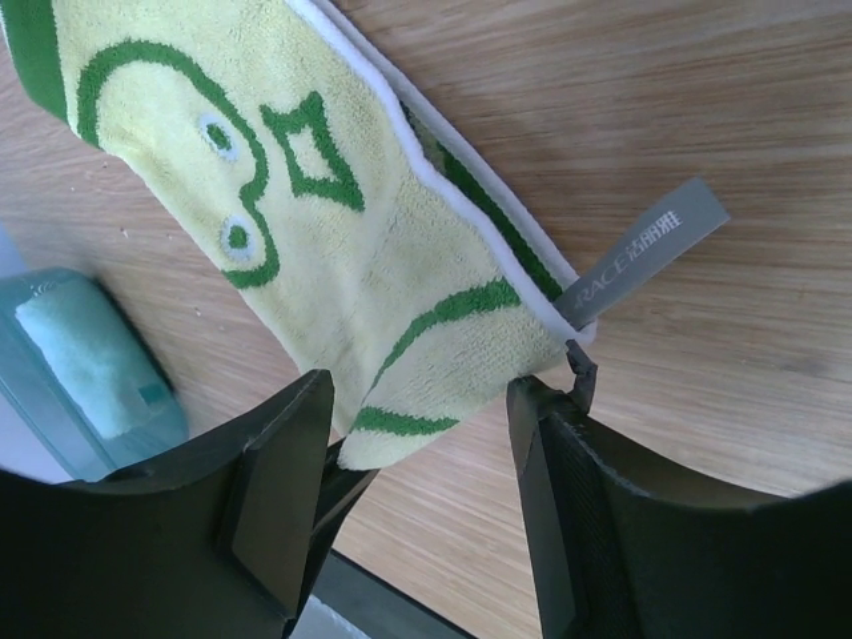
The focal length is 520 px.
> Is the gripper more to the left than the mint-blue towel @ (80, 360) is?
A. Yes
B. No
B
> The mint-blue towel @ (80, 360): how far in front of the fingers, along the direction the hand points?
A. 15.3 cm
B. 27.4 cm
A
